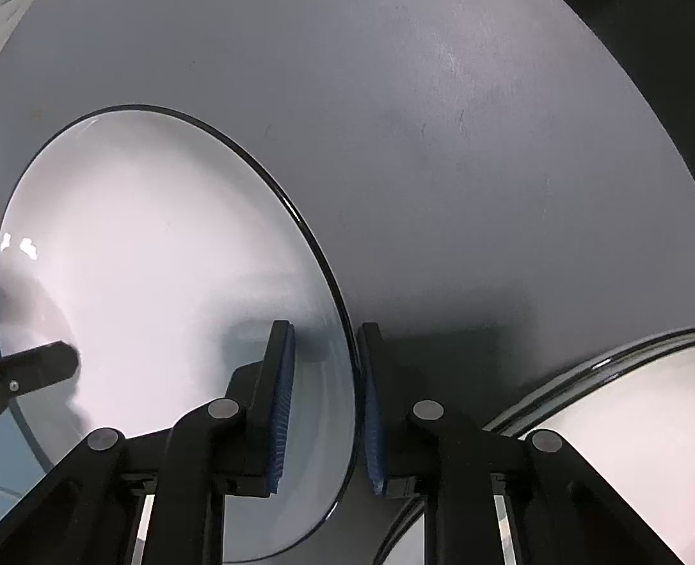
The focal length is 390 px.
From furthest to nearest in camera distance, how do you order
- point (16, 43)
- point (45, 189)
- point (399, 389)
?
1. point (16, 43)
2. point (45, 189)
3. point (399, 389)

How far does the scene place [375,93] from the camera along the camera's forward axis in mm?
112

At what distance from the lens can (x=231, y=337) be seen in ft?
0.41

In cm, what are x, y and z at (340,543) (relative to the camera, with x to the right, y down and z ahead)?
(-0.1, 11.3, 14.2)

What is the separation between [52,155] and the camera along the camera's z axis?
0.354ft

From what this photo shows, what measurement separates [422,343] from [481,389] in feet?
0.09

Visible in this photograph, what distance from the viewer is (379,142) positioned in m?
0.12

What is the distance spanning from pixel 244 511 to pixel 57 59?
22.6cm

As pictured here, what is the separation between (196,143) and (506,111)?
0.10 metres

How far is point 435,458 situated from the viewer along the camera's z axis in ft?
0.23

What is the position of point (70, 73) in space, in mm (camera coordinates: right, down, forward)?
(-132, -96, 133)

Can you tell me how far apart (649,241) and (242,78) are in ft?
0.50

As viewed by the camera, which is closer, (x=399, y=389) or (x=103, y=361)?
(x=399, y=389)

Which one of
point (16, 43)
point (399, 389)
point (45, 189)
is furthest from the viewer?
point (16, 43)

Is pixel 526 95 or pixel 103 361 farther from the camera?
pixel 103 361

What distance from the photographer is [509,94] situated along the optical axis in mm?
104

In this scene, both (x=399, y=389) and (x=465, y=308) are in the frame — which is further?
(x=465, y=308)

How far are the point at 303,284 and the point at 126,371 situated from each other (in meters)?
0.09

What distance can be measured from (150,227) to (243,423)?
79mm

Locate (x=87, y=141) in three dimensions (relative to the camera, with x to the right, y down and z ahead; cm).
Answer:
(-9.0, -4.7, 10.7)

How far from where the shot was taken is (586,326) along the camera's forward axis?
0.368 ft

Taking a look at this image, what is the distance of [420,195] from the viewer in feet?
0.38

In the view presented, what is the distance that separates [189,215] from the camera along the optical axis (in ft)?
0.39
